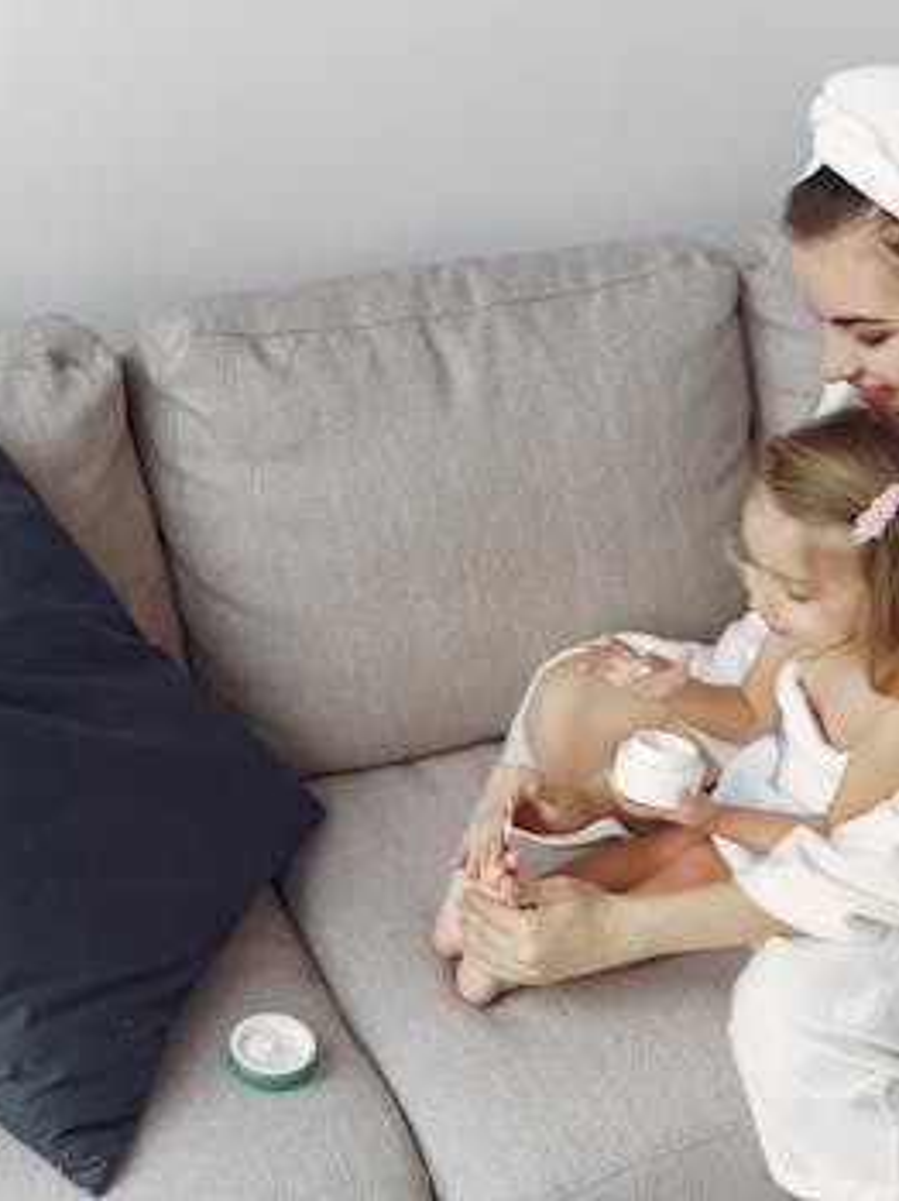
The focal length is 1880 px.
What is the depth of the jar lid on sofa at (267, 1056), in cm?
161.0
